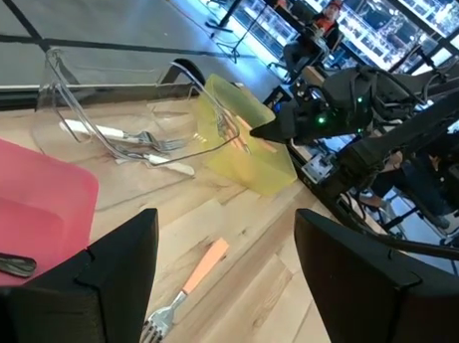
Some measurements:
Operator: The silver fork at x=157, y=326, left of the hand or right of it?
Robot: left
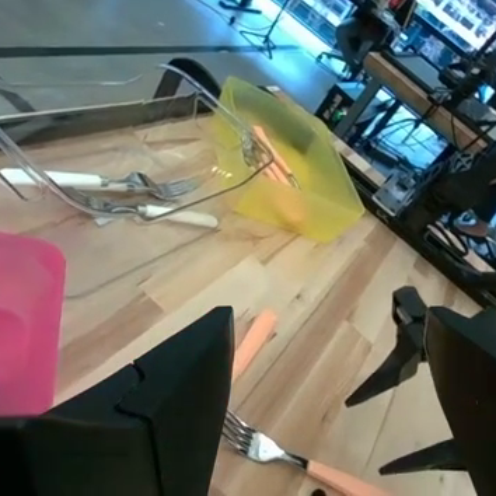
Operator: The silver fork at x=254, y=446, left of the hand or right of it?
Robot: left
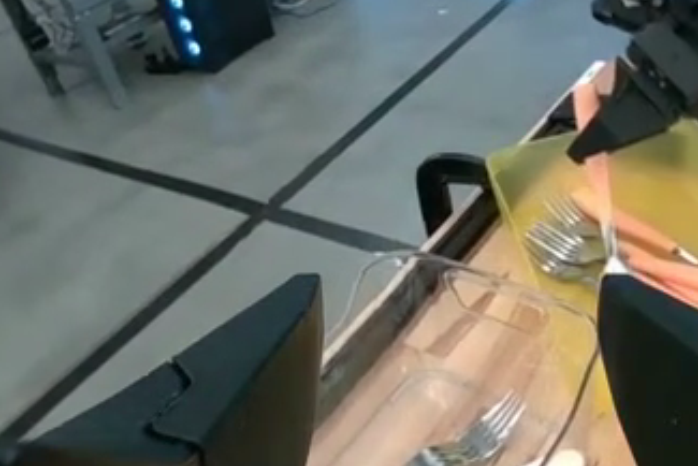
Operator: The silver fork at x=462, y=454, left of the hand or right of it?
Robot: right
